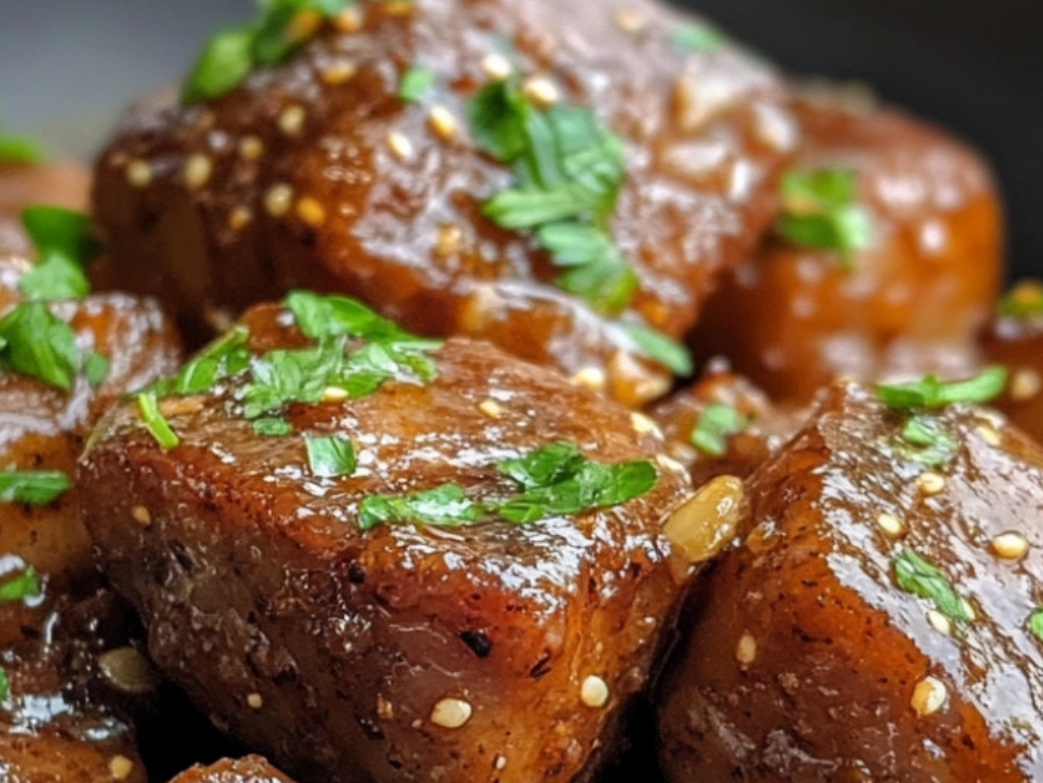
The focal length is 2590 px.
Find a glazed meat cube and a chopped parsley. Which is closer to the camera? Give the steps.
Glazed meat cube: pixel (430, 172), depth: about 18.9 cm
Chopped parsley: pixel (531, 501), depth: about 16.1 cm
Comparison: 16.1 < 18.9
Closer: chopped parsley
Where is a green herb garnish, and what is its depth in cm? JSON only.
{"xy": [288, 18], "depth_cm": 20.2}
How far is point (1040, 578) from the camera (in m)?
0.164
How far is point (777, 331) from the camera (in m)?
0.217
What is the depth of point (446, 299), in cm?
18.6
